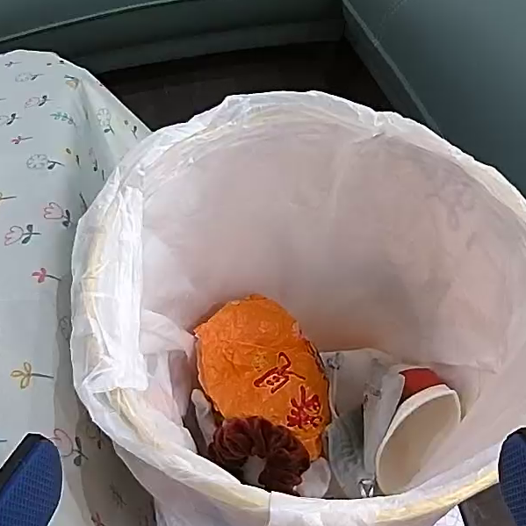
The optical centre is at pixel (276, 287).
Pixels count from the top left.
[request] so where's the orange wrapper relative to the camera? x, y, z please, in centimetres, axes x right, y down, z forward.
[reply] (-1.8, 5.3, 39.6)
